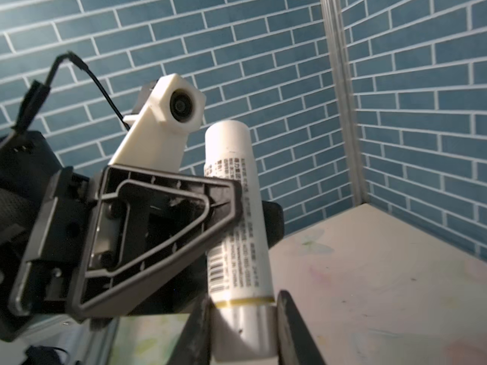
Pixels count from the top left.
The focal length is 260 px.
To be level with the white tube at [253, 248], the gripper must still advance 11 mm.
